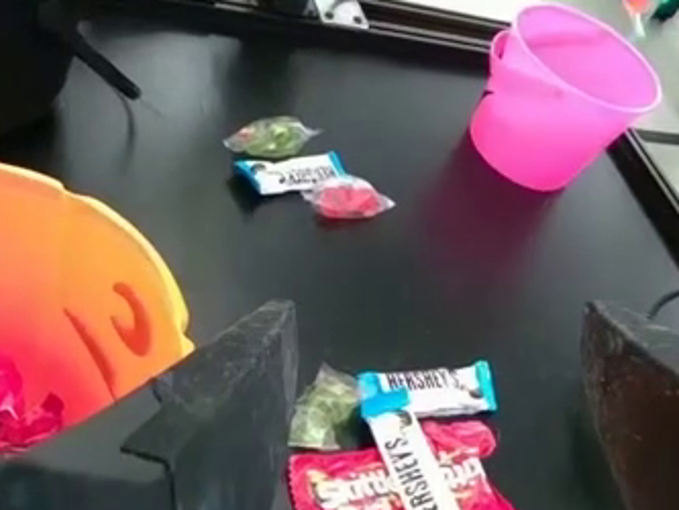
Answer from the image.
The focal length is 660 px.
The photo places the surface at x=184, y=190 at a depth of 18.3 inches.
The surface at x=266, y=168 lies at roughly 19.1 inches from the camera.
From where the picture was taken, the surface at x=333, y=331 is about 17.0 inches away.
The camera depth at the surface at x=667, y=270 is 23.2 inches.
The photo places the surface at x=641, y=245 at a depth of 23.6 inches.
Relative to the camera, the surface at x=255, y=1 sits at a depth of 23.8 inches.
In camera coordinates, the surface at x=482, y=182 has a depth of 22.8 inches.
